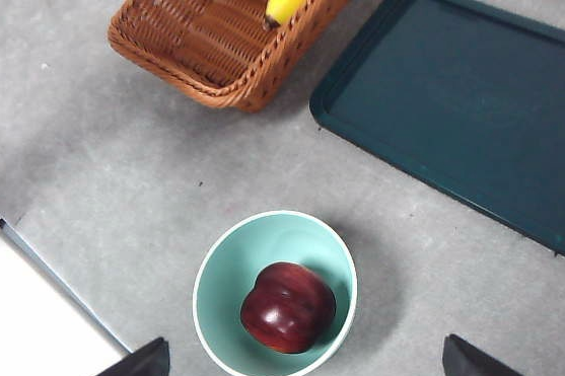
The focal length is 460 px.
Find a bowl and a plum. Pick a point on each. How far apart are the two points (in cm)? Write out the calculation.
Bowl: at (222, 289), depth ≈ 34.4 cm
Plum: at (289, 307), depth ≈ 30.4 cm
Gap in the image plane ≈ 5.2 cm
Depth gap = 34.4 - 30.4 = 4.0 cm
Distance = sqrt(gap in the image plane^2 + depth gap^2) = sqrt(5.2^2 + 4.0^2) = 6.6 cm
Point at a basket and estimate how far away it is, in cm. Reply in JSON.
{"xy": [218, 46], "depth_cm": 46.7}
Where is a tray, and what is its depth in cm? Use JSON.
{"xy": [481, 113], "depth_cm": 36.5}
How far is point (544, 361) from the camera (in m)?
0.30
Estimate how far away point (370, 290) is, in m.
0.35
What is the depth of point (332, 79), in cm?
41.5
